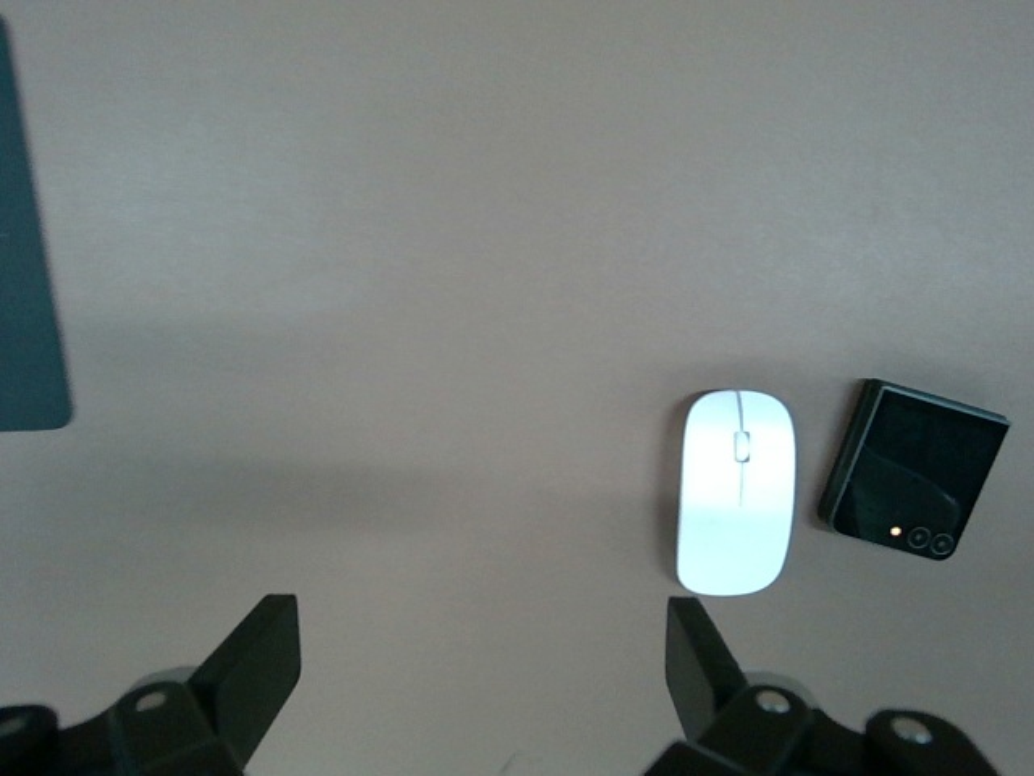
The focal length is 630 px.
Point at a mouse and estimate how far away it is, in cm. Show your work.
Pixel: (735, 493)
Opposite edges: (730, 595), (743, 390)
Size in pixels = √((743 - 730)² + (595 - 390)²) = 205 px
Physical size ≈ 11.0 cm
Distance from the camera = focal length · physical size / size in pixels = 630 · 11.0 / 205 = 33.8 cm
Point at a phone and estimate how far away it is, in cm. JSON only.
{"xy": [916, 493], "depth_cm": 32.7}
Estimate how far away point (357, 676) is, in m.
0.356
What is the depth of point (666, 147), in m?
0.312
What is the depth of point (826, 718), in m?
0.107
